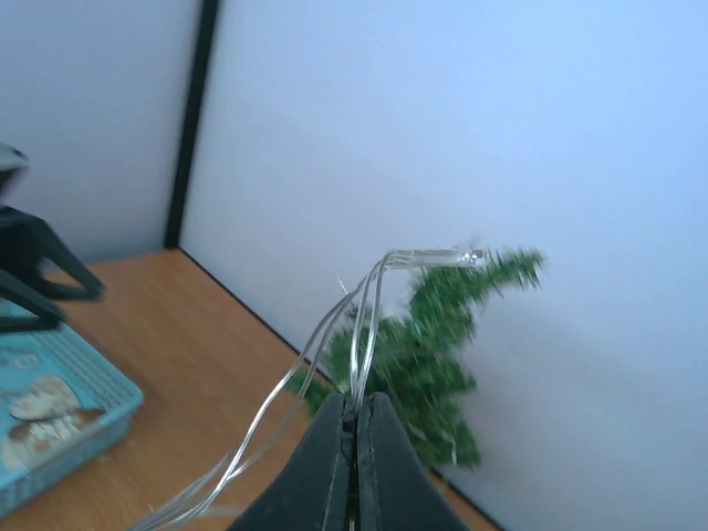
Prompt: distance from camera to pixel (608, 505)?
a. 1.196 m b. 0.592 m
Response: b.

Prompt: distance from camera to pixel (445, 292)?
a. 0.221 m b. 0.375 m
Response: b.

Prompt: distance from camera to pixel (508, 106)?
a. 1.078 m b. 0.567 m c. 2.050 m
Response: b.

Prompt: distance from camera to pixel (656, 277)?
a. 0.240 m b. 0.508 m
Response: b.

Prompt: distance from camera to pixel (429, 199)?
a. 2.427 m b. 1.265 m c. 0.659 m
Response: c.

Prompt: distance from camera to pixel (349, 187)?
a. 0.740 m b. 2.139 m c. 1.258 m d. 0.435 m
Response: a.

